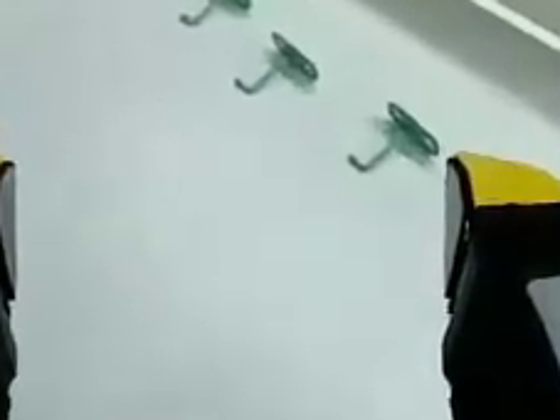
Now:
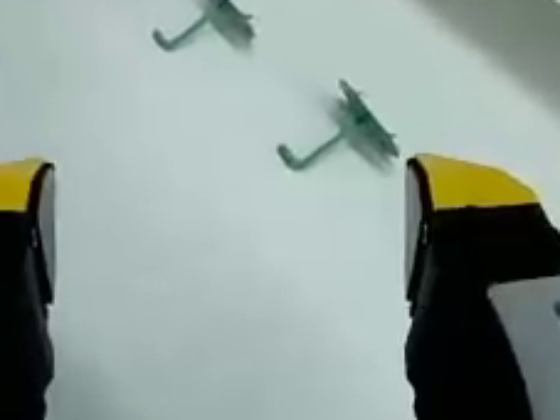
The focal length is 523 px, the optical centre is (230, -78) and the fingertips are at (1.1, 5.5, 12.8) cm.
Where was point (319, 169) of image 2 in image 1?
[380, 170]
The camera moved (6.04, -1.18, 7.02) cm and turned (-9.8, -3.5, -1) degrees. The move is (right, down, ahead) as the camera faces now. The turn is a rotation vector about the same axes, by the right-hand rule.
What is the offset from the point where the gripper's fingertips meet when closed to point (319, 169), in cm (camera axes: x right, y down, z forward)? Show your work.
Same point in image 1: (380, 170)
Lens distortion: too large to triangulate
Estimated depth ≈ 20.7 cm
Right of the camera ≈ 3.9 cm
Down from the camera ≈ 10.7 cm
Offset = (right, down, depth) - fingertips = (3.9, 10.7, 20.7) - (1.1, 5.5, 12.8) = (2.8, 5.2, 7.9) cm
Is that point where the fingertips would close? no
